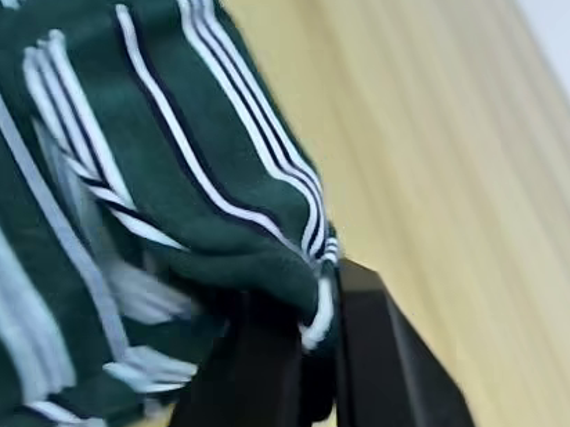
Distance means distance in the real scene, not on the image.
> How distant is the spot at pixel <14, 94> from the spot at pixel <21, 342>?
About 7.3 cm, straight-line.
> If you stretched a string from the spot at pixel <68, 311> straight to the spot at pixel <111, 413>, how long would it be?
3.0 cm
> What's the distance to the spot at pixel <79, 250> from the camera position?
12.5 cm from the camera.
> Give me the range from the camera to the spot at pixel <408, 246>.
Around 23.1 cm.
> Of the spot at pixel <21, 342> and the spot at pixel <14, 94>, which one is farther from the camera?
My answer is the spot at pixel <14, 94>.
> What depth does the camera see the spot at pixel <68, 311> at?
Around 11.9 cm.
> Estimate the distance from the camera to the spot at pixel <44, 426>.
The camera is 11.0 cm from the spot at pixel <44, 426>.
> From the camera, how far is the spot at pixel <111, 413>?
About 11.6 cm from the camera.
